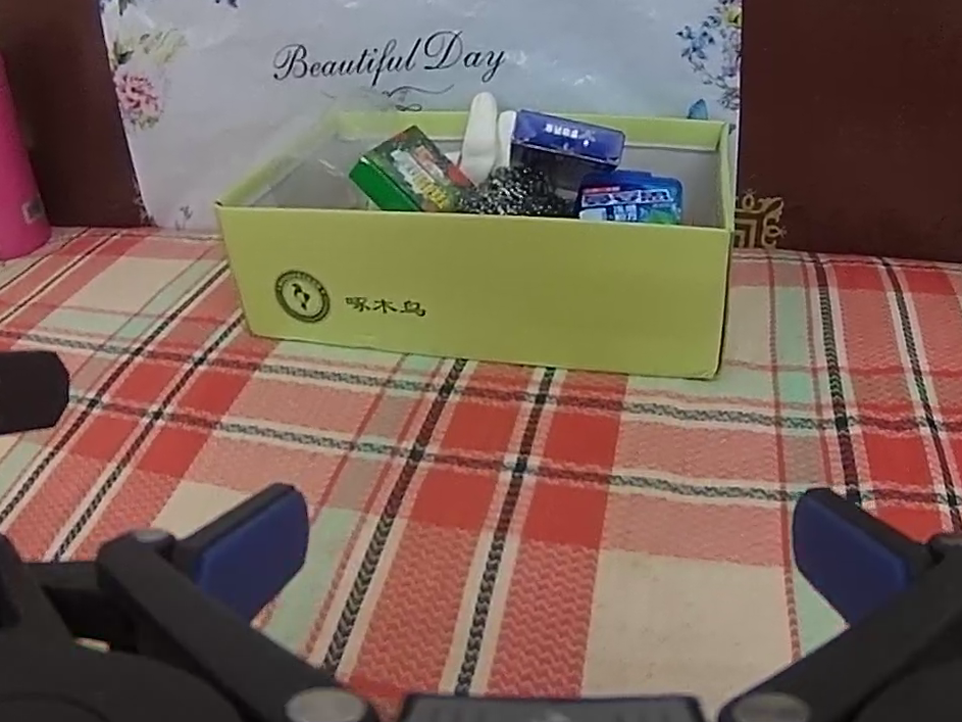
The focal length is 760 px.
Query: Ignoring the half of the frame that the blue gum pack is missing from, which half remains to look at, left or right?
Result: Right.
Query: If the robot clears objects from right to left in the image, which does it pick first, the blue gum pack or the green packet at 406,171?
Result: The blue gum pack.
